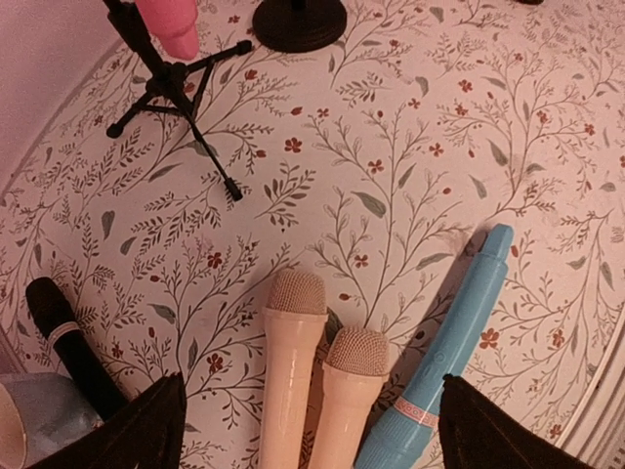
Question: What's the remaining forward stroke to the black stand located at (287, 24)? No need to be exact. Don't use digits.
Answer: three hundred thirty-six millimetres

Question: Tell me which way, left or right, the TCP should go for the small tripod stand located at (166, 83).
Answer: left

Question: Are the gripper fingertips closer than 100 millimetres to the pink microphone located at (170, 19)?
Answer: no

Question: How far do the arm's fingertips sit from the black microphone located at (51, 310)? No need to be exact. Don't use digits.
Answer: two hundred ninety-nine millimetres

Question: In a straight line, how far is the blue microphone located at (397, 440) from the fingertips? No need to be exact. Don't use digits.
Answer: one hundred sixty millimetres

Question: what's the forward distance to the small tripod stand located at (166, 83) from the fingertips along the gripper's pointing direction
No need to be exact. Don't use digits.
Answer: two hundred eighteen millimetres

Question: left/right distance from the fingertips to the black stand located at (287, 24)
No need to be exact. Don't use digits.
Answer: left: twenty-seven millimetres

